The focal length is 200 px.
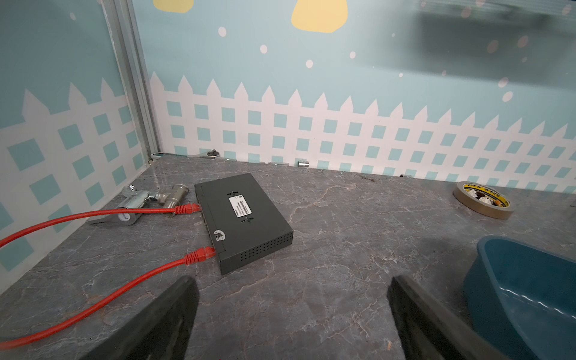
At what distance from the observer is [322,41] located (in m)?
0.395

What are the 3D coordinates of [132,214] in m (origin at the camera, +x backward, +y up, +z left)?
(-0.271, -0.050, 0.213)

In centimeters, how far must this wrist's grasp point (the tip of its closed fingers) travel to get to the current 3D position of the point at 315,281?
16.4

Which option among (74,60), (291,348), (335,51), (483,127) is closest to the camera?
(291,348)

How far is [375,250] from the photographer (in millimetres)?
291

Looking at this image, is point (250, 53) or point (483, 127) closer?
point (250, 53)

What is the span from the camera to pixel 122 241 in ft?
0.838

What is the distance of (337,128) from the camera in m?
0.476

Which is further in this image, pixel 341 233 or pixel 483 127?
pixel 483 127

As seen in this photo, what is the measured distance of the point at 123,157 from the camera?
1.298 ft

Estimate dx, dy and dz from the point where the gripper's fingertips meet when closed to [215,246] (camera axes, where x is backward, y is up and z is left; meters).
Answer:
(-0.139, -0.028, 0.087)

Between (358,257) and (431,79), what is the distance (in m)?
0.397

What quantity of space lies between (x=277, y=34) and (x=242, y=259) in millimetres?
380

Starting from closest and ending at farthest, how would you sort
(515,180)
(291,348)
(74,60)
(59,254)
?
(291,348) < (59,254) < (74,60) < (515,180)

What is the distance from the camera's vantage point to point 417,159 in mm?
520

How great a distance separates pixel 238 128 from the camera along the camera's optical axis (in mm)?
468

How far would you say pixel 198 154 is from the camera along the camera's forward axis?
493 millimetres

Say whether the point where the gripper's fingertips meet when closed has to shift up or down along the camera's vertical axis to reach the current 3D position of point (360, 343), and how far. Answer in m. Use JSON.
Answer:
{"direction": "down", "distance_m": 0.103}

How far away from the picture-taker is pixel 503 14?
38.1cm

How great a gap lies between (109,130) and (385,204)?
1.734 feet

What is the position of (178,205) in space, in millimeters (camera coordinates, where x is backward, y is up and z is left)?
(-300, -44, 167)

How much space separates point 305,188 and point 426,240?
217 millimetres

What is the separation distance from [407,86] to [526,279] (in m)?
0.358

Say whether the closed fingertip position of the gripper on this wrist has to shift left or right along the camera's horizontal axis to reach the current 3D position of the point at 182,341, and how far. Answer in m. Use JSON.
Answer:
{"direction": "left", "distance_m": 0.046}

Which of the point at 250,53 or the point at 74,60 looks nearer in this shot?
the point at 74,60

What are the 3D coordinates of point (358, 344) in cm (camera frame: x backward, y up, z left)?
(-19.3, -15.3, -6.6)

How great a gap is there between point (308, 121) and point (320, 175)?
12.1 cm
